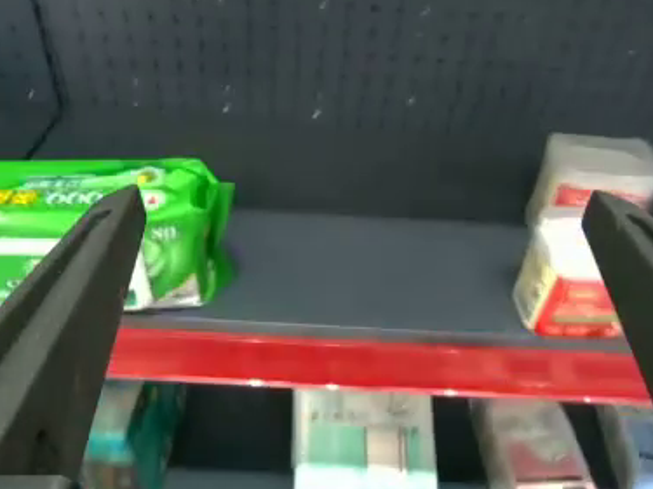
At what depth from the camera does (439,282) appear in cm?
46.3

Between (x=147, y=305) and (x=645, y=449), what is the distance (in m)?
0.688

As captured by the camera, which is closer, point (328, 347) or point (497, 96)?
point (328, 347)

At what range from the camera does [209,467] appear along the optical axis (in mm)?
759

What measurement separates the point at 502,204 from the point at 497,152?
0.096 m

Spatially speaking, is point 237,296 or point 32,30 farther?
point 32,30

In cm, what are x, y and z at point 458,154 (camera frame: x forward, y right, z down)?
(61.7, 14.3, -9.8)

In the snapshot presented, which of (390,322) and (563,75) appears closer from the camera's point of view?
(390,322)

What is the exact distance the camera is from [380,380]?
42.6 cm

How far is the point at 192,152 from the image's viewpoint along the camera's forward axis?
598 mm

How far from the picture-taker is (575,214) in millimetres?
420

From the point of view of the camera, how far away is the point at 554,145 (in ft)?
1.599

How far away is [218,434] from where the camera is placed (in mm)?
793

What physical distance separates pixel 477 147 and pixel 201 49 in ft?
1.044

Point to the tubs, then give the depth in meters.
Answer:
(573,260), 0.389 meters

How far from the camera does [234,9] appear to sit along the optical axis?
0.580 m

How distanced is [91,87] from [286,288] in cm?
36.5

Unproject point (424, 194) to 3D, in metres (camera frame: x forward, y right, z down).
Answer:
(0.558, 0.095, -0.049)

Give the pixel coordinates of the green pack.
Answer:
[54,225]
